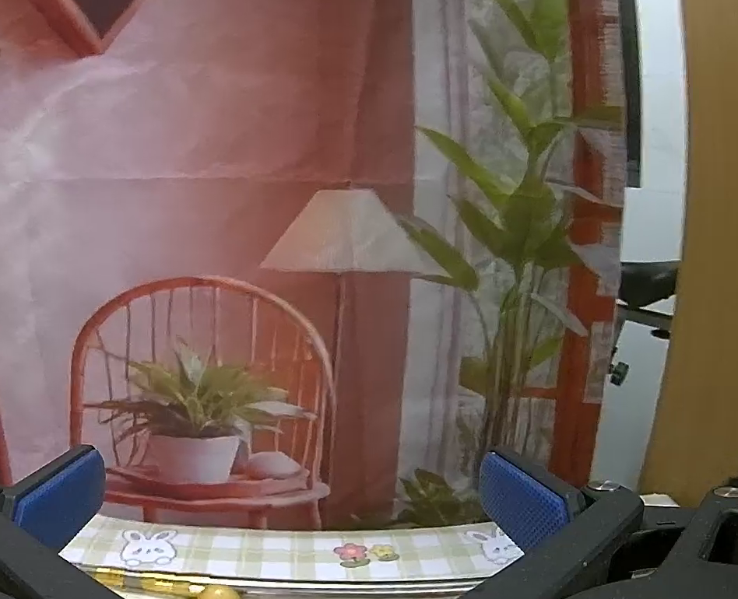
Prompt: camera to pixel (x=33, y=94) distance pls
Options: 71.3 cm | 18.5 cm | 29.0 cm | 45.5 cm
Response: 71.3 cm

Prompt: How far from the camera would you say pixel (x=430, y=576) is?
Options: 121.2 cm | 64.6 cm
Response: 64.6 cm

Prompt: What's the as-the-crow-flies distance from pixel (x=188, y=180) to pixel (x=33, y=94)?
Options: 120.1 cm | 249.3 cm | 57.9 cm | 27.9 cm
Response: 27.9 cm

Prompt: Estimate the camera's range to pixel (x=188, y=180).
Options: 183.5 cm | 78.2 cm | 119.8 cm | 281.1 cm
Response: 78.2 cm

